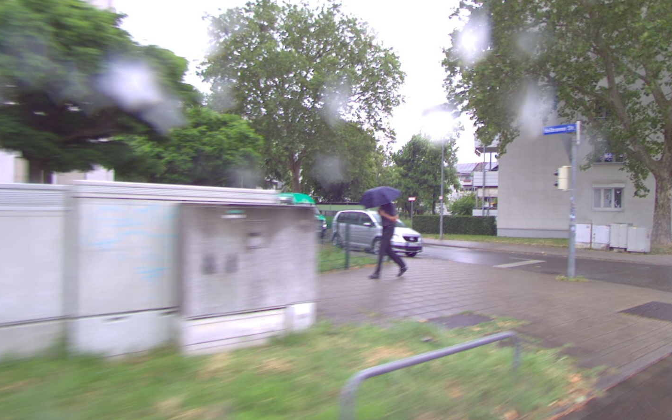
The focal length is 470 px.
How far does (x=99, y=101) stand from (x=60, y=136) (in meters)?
1.14

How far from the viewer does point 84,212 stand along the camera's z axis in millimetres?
4480

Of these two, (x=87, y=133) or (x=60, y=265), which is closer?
(x=60, y=265)

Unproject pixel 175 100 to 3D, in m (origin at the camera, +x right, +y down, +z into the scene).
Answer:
(-2.91, -1.93, 8.84)

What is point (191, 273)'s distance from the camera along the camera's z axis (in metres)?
4.62

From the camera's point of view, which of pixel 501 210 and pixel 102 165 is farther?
pixel 501 210

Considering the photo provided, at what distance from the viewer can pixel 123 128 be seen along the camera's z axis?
933 centimetres

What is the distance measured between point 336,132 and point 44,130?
1126 inches

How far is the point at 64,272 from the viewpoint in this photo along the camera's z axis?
177 inches

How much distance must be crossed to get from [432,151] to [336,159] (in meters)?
24.8

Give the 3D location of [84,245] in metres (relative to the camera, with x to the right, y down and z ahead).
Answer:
(-2.29, 0.31, 4.49)

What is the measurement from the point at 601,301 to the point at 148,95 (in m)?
8.49

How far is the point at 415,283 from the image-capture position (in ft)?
29.7

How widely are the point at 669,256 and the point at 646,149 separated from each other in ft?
25.1

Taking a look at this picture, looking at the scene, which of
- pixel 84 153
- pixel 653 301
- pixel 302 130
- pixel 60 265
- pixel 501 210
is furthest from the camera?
pixel 302 130

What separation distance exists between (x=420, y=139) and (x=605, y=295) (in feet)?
180

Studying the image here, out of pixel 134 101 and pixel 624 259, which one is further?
pixel 624 259

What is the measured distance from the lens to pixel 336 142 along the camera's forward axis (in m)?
37.8

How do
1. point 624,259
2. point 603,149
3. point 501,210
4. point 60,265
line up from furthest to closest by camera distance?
point 501,210 > point 603,149 > point 624,259 > point 60,265

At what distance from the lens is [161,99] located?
27.5 feet

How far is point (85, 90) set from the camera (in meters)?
7.77

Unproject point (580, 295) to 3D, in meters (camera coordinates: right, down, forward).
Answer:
(4.60, 1.54, 8.40)

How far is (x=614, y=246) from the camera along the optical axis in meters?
19.1
